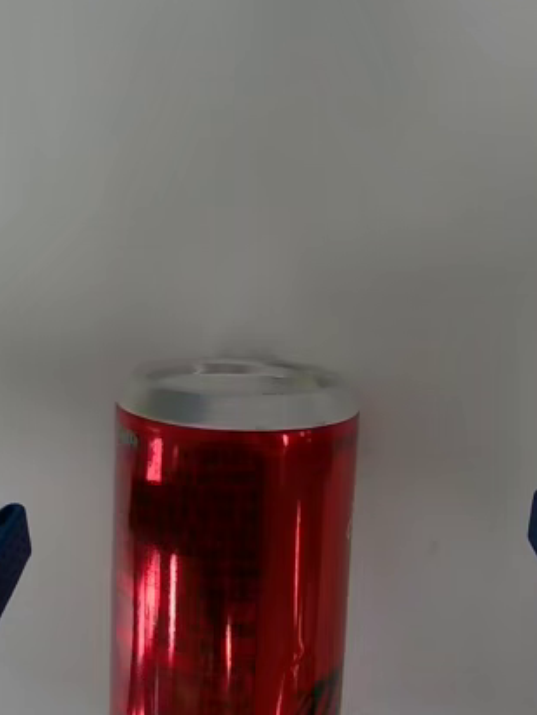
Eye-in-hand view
Checking point (x=25, y=421) against the red can near (x=235, y=630), the one with less depth is the red can near (x=235, y=630).
For point (x=252, y=124) versus point (x=162, y=447), closer to the camera is point (x=162, y=447).
The range from the camera to point (x=193, y=214) is 17.1 centimetres.
